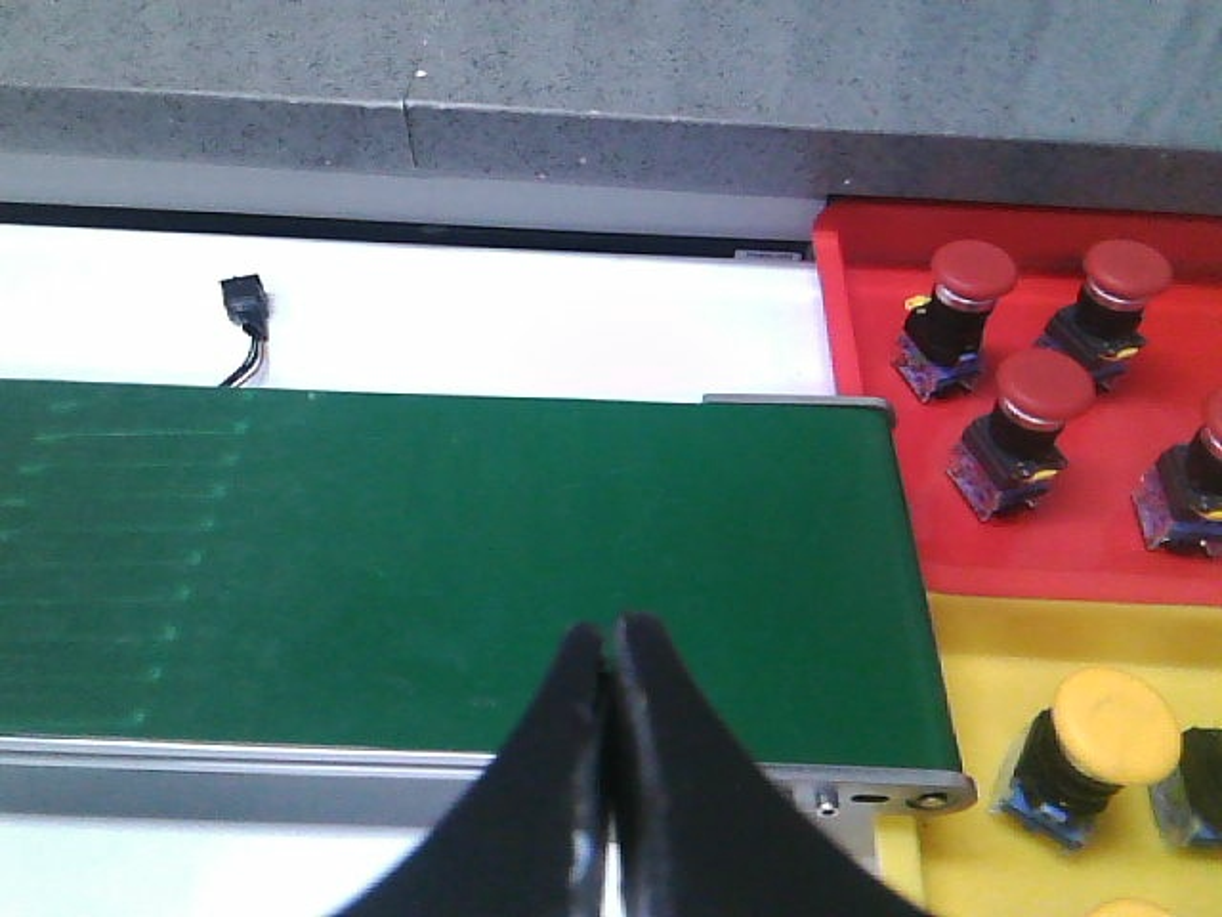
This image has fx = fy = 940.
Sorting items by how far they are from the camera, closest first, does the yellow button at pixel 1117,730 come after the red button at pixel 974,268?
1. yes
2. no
2. no
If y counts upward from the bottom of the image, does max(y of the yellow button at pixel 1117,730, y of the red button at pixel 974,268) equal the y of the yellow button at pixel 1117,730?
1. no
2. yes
1. no
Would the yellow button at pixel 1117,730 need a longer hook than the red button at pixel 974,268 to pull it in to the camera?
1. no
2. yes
1. no
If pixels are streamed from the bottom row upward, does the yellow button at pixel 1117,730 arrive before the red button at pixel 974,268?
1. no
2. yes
2. yes
